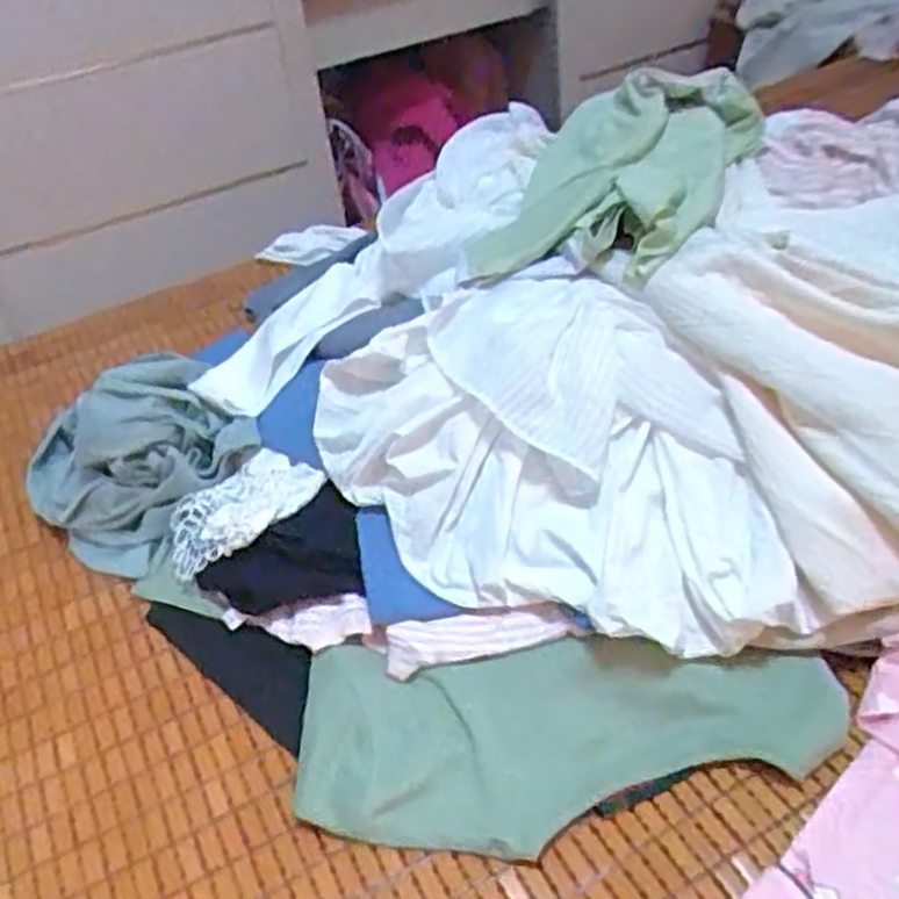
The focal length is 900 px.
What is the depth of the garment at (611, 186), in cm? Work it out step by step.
Edges: (464, 278), (756, 103)
Physical size ≈ 31.0 cm
Size in pixels = √((756 − 464)² + (278 − 103)²) = 340 px
Depth = focal length × physical size ÷ size in pixels = 900 × 31.0 ÷ 340 = 82.1 cm
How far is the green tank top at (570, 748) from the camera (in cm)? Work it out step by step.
Edges: (297, 758), (846, 738)
Physical size ≈ 36.3 cm
Size in pixels = √((846 − 297)² + (758 − 738)²) = 549 px
Depth = focal length × physical size ÷ size in pixels = 900 × 36.3 ÷ 549 = 59.5 cm
